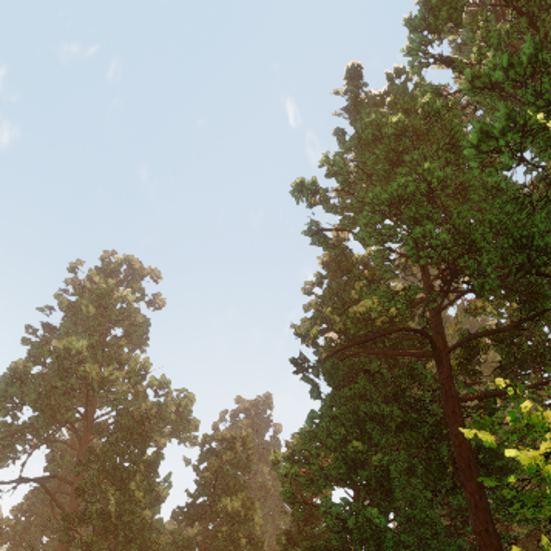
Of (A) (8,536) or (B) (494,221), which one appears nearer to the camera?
(B) (494,221)

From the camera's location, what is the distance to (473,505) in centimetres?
1769

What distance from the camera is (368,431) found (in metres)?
22.5

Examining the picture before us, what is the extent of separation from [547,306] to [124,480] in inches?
1182

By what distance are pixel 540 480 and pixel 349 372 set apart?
10531 mm

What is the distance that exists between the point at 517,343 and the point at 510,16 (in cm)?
1772

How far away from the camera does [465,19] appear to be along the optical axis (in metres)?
36.0

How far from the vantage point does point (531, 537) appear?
36019 mm

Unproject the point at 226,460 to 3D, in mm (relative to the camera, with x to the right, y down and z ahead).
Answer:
(-3969, 15227, 39742)

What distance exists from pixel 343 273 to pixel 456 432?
17797mm

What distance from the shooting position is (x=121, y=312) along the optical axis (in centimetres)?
5210

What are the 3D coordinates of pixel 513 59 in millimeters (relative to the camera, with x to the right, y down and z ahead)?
(8264, -7422, 17150)

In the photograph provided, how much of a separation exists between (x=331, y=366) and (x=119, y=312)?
33.2 meters

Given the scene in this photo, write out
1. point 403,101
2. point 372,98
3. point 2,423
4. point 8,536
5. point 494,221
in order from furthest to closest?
point 8,536 → point 2,423 → point 372,98 → point 403,101 → point 494,221

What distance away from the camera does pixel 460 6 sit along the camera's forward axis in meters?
24.2

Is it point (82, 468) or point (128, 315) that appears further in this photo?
point (128, 315)

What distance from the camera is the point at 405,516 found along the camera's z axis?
2059 cm

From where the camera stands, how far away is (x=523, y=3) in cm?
2617

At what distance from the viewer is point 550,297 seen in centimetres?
2279

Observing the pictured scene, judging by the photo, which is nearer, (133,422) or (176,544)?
(176,544)

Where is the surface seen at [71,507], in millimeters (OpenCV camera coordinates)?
(-16988, 19528, 41226)

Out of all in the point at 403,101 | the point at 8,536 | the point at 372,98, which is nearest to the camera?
the point at 403,101

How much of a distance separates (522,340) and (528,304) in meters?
3.46
